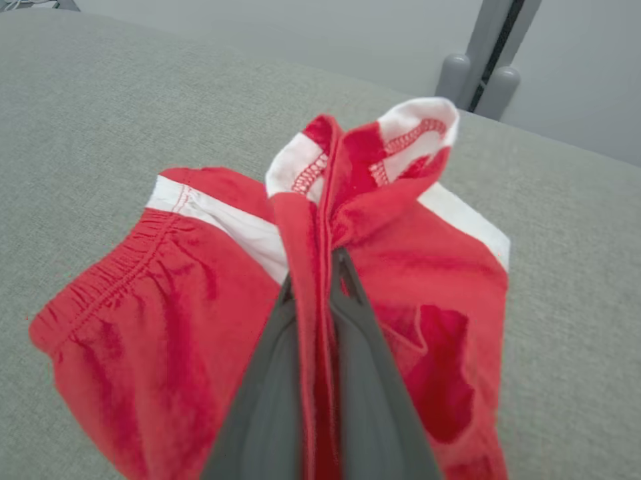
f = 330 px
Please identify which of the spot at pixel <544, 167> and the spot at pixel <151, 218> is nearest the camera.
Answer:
spot at pixel <151, 218>
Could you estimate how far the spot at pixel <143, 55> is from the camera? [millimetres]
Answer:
310
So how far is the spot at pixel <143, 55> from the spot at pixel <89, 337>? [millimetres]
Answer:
293
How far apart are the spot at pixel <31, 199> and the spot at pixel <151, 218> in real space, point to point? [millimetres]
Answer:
131
